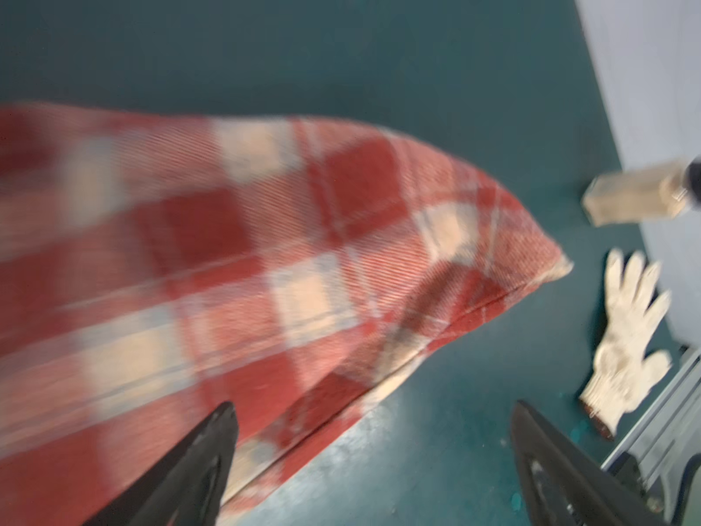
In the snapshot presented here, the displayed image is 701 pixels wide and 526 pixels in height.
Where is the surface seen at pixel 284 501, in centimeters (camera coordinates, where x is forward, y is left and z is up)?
(23.1, 4.9, -16.8)

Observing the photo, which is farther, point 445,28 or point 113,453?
point 445,28

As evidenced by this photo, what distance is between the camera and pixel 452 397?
10.85 inches

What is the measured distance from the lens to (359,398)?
0.222 meters

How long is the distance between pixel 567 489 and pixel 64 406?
0.737 ft

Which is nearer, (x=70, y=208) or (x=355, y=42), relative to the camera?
(x=70, y=208)

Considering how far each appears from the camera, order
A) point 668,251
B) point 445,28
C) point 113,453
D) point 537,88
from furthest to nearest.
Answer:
point 668,251 → point 537,88 → point 445,28 → point 113,453

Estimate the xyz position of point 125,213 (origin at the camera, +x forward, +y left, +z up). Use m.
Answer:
(0.181, 0.129, 0.027)

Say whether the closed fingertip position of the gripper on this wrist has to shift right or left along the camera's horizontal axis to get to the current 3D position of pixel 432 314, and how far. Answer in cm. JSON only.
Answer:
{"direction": "right", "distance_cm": 5.7}

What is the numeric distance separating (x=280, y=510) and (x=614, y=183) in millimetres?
424

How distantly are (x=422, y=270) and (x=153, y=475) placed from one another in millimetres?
172

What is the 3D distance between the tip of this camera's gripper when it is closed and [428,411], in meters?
0.200

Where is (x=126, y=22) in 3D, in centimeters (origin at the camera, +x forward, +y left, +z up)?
(19.8, 14.4, 14.6)

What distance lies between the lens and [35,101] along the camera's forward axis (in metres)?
0.186

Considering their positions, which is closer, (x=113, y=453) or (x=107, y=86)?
(x=113, y=453)

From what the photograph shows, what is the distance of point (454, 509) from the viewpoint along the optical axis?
0.908 feet

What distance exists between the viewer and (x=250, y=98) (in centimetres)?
22.1

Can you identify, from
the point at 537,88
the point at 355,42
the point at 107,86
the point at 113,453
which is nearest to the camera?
the point at 113,453

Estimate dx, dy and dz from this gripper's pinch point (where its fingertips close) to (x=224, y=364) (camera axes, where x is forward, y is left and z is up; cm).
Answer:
(9.2, 8.2, -0.9)

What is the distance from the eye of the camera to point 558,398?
1.042ft

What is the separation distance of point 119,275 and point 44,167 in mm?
70

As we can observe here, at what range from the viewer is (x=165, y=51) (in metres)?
0.205

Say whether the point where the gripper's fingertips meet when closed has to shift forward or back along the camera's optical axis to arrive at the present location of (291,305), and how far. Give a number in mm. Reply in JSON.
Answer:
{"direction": "forward", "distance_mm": 102}

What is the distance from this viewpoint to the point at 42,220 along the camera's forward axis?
0.569 feet

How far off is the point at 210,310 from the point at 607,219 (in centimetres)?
40.4

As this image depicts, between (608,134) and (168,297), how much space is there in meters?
0.495

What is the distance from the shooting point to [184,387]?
0.596 ft
